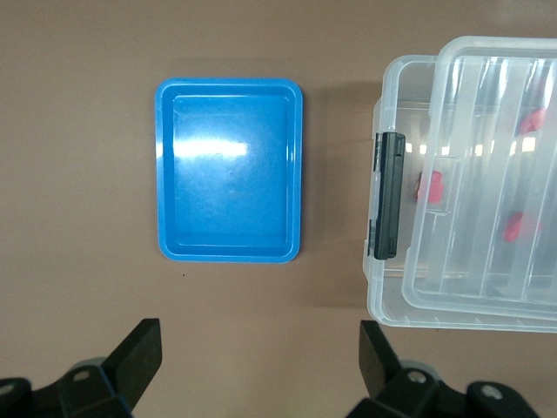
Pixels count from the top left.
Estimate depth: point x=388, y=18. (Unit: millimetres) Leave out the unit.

598

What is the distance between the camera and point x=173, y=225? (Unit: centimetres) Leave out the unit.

64.9

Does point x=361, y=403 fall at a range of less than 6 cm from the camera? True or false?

False

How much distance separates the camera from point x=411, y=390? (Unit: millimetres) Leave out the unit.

98

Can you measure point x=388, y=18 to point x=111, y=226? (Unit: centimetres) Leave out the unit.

64.6

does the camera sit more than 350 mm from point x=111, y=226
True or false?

True

